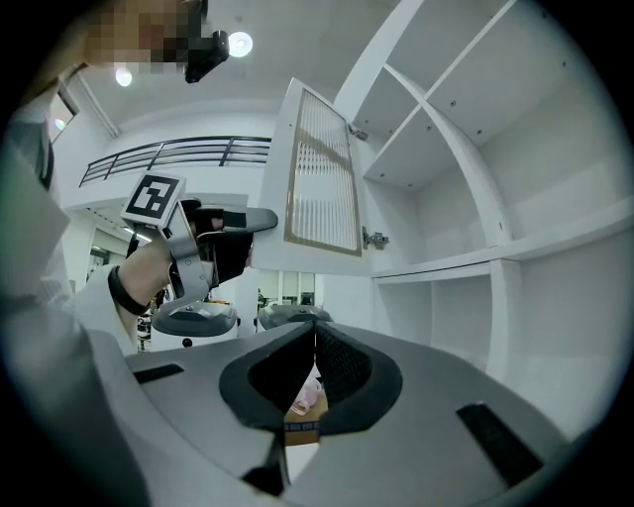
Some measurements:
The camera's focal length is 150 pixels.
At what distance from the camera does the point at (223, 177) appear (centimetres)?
Close to 172 centimetres.
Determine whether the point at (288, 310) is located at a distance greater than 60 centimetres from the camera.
Yes
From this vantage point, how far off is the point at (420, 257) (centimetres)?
43 centimetres.
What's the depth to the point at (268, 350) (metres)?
About 0.07 metres.
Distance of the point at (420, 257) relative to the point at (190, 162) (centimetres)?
~317 centimetres
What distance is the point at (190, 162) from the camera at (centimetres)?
Maybe 182 centimetres.
